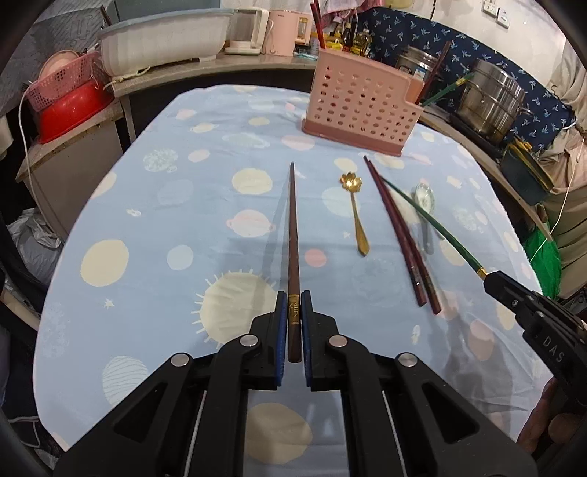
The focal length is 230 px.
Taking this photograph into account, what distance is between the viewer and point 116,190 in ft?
0.673

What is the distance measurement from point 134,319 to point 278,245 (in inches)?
5.46

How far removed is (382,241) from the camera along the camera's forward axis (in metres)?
0.224

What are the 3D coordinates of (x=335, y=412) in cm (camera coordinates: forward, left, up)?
(11.8, -2.9, -11.9)

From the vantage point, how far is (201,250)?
18.3 cm

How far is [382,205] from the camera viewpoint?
26.2 cm

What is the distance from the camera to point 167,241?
0.597 ft

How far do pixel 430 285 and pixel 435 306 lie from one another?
2.3 cm

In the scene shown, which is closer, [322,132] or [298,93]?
[322,132]

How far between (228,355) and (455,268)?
265mm

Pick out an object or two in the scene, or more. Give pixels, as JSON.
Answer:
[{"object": "dark brown chopstick", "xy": [292, 235]}]

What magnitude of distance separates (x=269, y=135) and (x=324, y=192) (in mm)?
138

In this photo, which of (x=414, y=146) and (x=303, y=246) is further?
(x=414, y=146)

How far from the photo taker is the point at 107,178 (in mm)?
212

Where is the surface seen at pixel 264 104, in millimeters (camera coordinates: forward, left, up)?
(378, 55, 258)

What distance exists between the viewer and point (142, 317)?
0.444 feet

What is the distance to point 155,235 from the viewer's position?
0.602 feet
